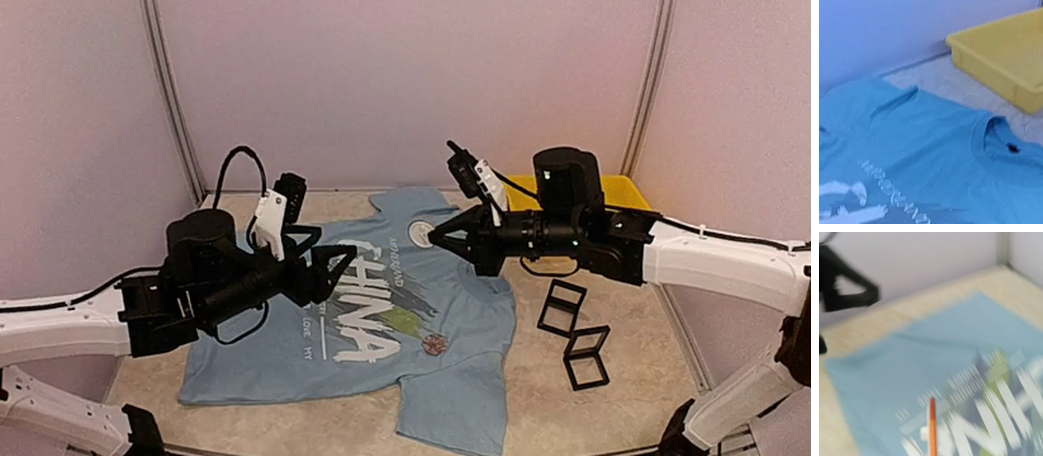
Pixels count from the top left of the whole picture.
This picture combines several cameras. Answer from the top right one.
Q: Which lies at the greater depth: the yellow tray seen at (1034, 55) or the surface at (1014, 150)? Answer in a sentence.
A: The farther one is the yellow tray seen at (1034, 55).
Q: What's the z-distance of the surface at (834, 127) from the camera? Tell me briefly.
A: About 536 mm from the camera.
Q: How much distance lies between the surface at (1014, 150) and the yellow tray seen at (1034, 55), point to point? Tell me briefly.
A: Just about 320 mm.
Q: how far away is the surface at (892, 208) from the camera in this shot
Tell me briefly.
A: Roughly 422 mm.
Q: the surface at (873, 17) vs the surface at (858, 217), which is further away
Answer in a sentence.
A: The surface at (873, 17) is deeper.
Q: What's the distance to the surface at (1019, 100) from the camera position? Tell me briefly.
A: Maybe 565 mm.
